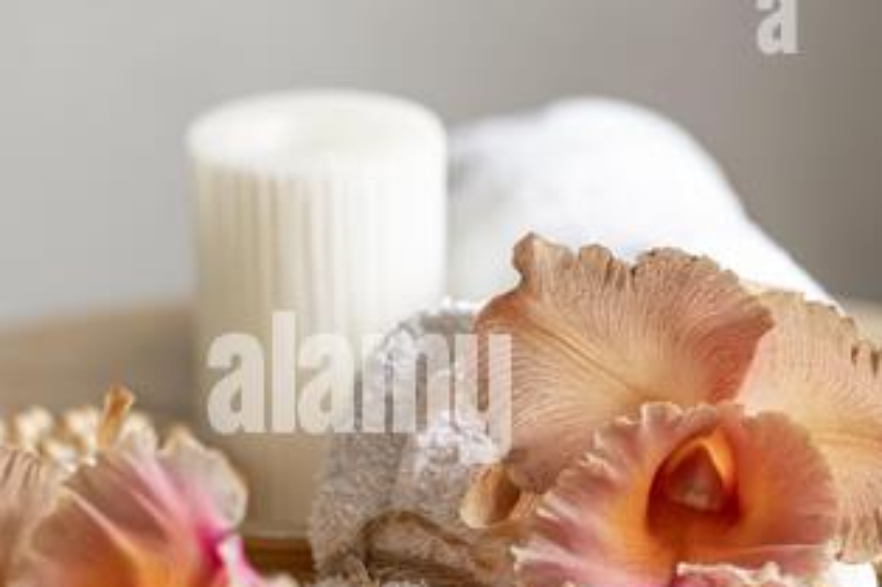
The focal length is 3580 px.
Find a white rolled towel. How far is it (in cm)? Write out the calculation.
Position in the image: (596, 195)
Endpoints: (453, 178), (821, 287)
Size in the image = √((821 - 453)² + (287 - 178)²) = 384 px
True size ≈ 13.4 cm
Distance from the camera = focal length × true size / size in the image = 3580 × 13.4 / 384 = 124.9 cm
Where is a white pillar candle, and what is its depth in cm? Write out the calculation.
Position in the image: (307, 254)
Endpoints: (257, 529), (341, 96)
Size in the image = √((341 - 257)² + (529 - 96)²) = 441 px
True size ≈ 14.6 cm
Distance from the camera = focal length × true size / size in the image = 3580 × 14.6 / 441 = 118.5 cm
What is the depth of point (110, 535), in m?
0.818
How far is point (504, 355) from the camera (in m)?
0.872
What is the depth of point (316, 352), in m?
1.185
